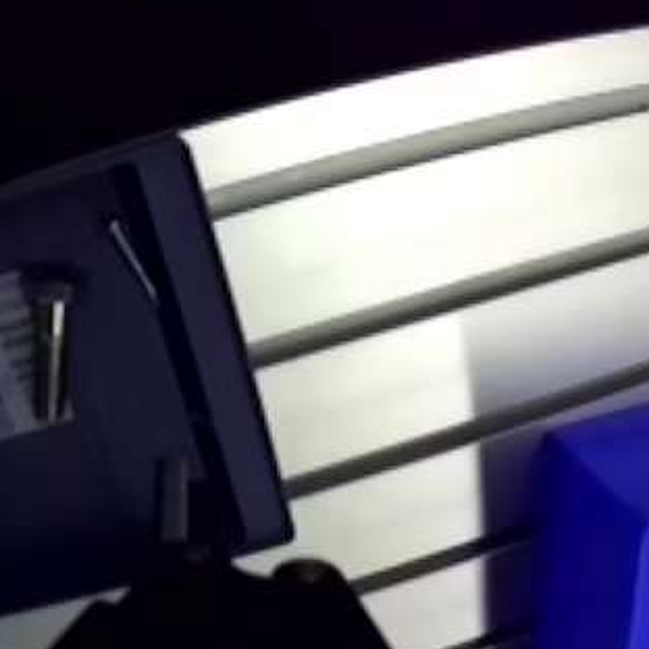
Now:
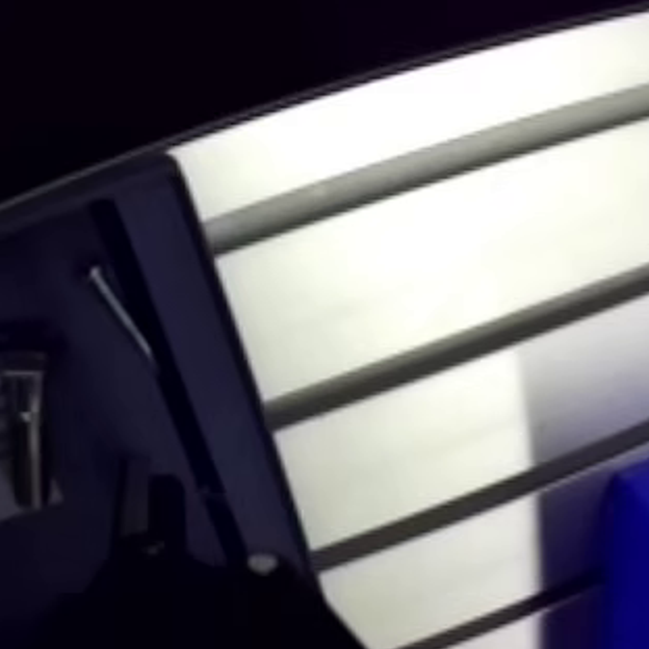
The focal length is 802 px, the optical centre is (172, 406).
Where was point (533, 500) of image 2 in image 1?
[475, 449]
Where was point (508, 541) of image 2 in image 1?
[454, 486]
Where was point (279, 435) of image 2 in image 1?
[259, 374]
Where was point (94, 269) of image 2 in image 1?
[114, 222]
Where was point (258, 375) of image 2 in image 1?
[244, 321]
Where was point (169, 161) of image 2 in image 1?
[179, 139]
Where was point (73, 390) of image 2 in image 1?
[90, 323]
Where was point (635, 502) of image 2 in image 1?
[566, 457]
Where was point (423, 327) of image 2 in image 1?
[380, 289]
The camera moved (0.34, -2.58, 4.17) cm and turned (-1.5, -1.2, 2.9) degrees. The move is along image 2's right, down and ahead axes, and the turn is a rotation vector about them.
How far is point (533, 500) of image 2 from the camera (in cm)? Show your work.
Same point in image 1: (475, 449)
Lens distortion: too large to triangulate
Depth by eye ≈ 22.4 cm
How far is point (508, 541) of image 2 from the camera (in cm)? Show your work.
Same point in image 1: (454, 486)
Lens distortion: too large to triangulate
Depth by eye ≈ 23.0 cm
